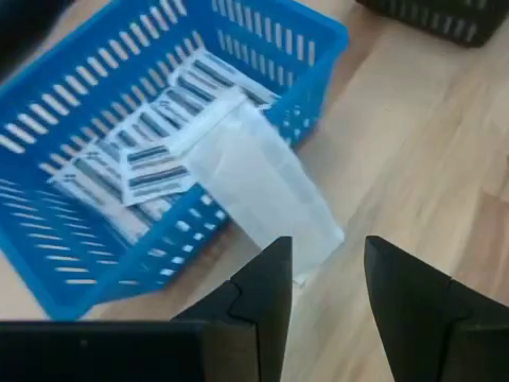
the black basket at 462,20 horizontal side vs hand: right
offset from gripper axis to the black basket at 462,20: 3.0 in to the right; 3.2 in up
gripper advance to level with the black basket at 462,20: 4.1 in
